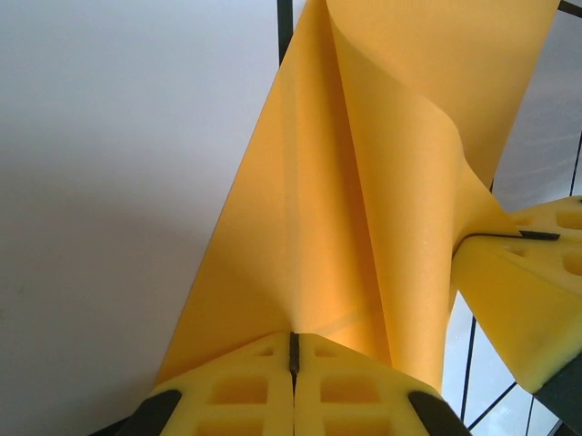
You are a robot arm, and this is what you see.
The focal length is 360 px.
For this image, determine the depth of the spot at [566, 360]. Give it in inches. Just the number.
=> 3.3
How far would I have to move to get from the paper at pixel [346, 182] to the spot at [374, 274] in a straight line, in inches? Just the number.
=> 1.3
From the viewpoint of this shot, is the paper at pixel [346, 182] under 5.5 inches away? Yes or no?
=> yes
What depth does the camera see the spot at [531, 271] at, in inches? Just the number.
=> 3.4
